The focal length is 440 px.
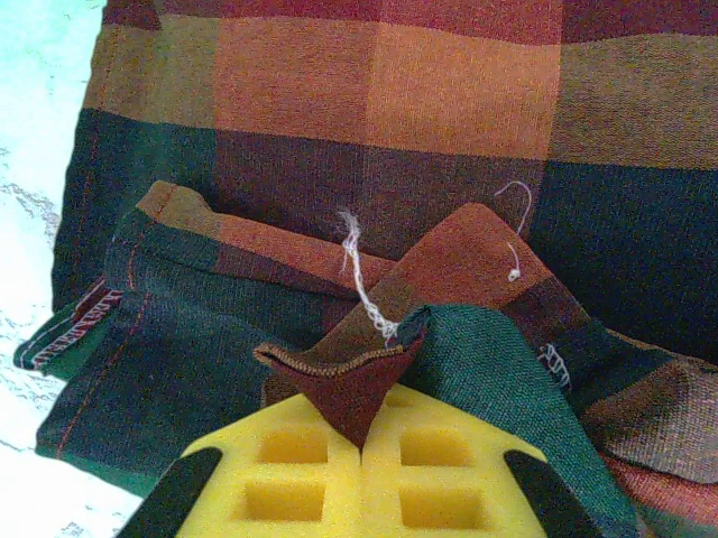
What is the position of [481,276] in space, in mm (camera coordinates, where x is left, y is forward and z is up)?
(-33, 116, -2)

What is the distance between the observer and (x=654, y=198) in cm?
11.3

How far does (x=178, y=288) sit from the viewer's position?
0.132 metres

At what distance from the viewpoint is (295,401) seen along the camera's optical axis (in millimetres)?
80

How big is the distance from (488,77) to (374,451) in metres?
0.107

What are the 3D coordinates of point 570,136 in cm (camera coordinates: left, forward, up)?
(-5.8, 11.9, 3.6)

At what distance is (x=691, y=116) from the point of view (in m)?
0.111

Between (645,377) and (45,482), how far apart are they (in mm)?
209

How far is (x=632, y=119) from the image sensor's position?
4.51 inches

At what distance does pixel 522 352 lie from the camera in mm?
94

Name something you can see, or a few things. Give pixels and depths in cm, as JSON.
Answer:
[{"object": "hem", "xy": [358, 392], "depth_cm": 7.2}]

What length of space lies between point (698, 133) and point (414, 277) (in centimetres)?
8.1

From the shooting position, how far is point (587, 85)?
0.118 meters

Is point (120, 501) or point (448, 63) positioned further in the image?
point (120, 501)

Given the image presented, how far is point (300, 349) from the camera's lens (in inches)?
4.94

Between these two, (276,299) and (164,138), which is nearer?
(276,299)

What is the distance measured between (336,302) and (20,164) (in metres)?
0.159
